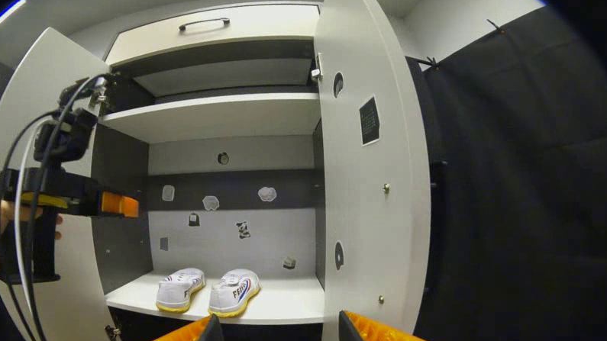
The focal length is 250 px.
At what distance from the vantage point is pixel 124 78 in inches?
17.25

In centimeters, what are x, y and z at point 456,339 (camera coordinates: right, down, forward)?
(64.4, 70.4, 58.6)

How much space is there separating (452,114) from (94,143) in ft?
3.92

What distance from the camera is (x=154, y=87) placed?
53.6 cm

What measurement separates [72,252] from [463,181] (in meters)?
1.18

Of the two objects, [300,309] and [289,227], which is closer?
[300,309]

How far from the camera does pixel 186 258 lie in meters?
0.56

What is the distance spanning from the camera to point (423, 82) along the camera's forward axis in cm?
93.0

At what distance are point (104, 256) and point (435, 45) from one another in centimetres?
210.6

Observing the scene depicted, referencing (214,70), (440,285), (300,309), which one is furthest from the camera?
(440,285)

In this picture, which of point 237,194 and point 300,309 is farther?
point 237,194

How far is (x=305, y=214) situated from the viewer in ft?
2.00

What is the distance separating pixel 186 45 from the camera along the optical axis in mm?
399

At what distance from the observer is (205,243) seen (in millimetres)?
571

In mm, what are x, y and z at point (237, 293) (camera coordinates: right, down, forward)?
(-113, 243, 365)

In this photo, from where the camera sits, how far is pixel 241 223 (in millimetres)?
591

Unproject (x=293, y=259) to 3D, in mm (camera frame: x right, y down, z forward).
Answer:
(-22, 258, 586)

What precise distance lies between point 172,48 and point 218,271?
0.62 meters

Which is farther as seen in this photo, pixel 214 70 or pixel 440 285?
pixel 440 285

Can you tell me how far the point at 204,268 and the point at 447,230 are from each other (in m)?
0.86

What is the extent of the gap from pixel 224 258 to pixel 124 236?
0.27 meters

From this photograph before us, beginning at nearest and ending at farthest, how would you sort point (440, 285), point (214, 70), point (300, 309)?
1. point (300, 309)
2. point (214, 70)
3. point (440, 285)

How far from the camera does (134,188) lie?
19.99 inches
